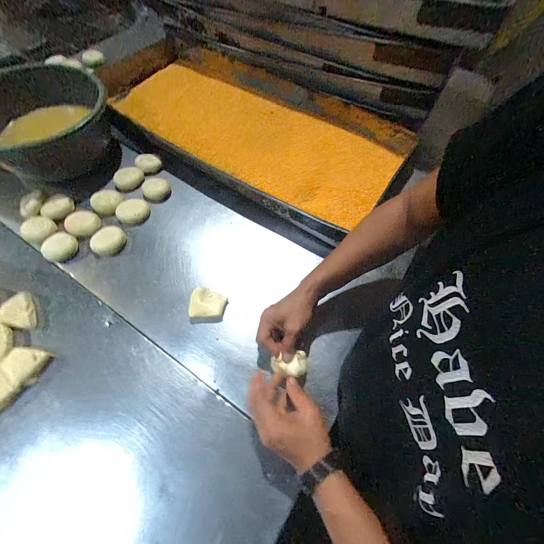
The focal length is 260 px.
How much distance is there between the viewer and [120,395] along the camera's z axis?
409mm

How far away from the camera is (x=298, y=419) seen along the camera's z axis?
1.040ft

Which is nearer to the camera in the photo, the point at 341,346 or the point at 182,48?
the point at 341,346

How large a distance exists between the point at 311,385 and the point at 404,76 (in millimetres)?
678

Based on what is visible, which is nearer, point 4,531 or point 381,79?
point 4,531

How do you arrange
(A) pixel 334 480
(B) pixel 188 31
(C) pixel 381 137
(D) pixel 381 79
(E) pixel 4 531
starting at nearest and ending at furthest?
(A) pixel 334 480 → (E) pixel 4 531 → (D) pixel 381 79 → (C) pixel 381 137 → (B) pixel 188 31

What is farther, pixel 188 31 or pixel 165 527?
pixel 188 31

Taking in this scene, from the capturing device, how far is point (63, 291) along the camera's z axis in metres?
0.483

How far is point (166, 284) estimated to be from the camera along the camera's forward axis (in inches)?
19.45

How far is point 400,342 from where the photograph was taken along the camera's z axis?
243mm

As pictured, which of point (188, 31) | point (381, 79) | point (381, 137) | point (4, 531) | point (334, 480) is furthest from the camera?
point (188, 31)

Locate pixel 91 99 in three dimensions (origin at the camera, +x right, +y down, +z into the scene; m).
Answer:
(-0.444, -0.424, 0.629)

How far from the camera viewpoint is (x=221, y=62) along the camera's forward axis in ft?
2.520

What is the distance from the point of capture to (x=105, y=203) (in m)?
0.546

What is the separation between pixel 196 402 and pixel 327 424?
208 mm

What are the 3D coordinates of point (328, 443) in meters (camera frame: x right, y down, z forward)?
(0.068, 0.206, 0.307)

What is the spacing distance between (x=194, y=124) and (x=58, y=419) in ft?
2.207

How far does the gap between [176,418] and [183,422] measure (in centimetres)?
1.3

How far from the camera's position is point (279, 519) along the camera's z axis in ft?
1.146

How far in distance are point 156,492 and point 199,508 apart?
0.211ft

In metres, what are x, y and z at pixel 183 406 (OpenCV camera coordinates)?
(-0.140, 0.212, 0.403)

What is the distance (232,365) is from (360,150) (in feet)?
1.952

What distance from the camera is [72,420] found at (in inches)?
15.39
